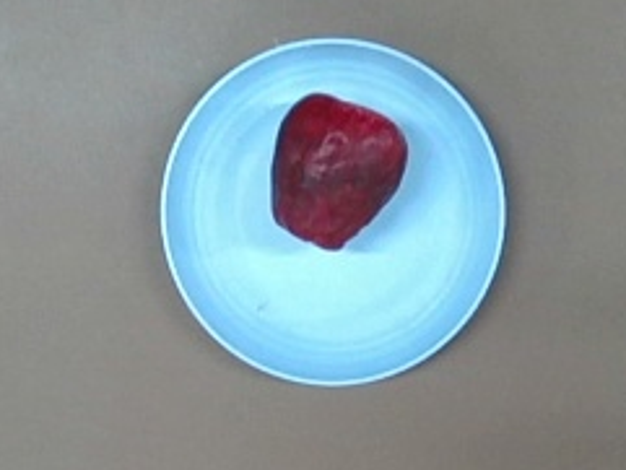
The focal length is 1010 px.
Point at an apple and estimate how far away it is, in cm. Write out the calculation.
Location: (333, 170)
Edge pixels: (306, 239), (359, 106)
Apparent size = sqrt((359 - 306)^2 + (239 - 106)^2) = 143 px
True size: about 7.6 cm
Distance from the camera = focal length * true size / apparent size = 1010 * 7.6 / 143 = 53.7 cm
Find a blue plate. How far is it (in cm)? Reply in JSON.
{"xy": [338, 302], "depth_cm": 61.0}
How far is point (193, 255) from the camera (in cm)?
59.9
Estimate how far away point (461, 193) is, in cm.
58.6
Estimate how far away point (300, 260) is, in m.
0.61
